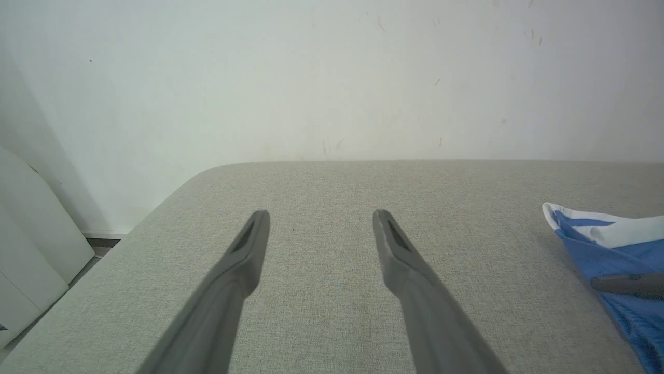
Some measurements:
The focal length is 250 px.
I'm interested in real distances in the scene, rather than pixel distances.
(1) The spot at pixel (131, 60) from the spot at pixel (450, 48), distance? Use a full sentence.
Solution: The distance of the spot at pixel (131, 60) from the spot at pixel (450, 48) is about 68.5 cm.
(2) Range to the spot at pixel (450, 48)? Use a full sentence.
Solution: The depth of the spot at pixel (450, 48) is 48.1 cm.
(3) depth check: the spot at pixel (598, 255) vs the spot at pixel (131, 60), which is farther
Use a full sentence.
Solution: Between the spot at pixel (131, 60) and the spot at pixel (598, 255), the one that lies farther from the camera is the spot at pixel (131, 60).
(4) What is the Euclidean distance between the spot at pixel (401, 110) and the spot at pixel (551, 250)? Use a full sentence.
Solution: The actual distance between the spot at pixel (401, 110) and the spot at pixel (551, 250) is close to 39.9 cm.
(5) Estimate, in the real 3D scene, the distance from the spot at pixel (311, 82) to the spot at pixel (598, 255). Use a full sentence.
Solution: The estimated distance from the spot at pixel (598, 255) to the spot at pixel (311, 82) is 52.3 cm.
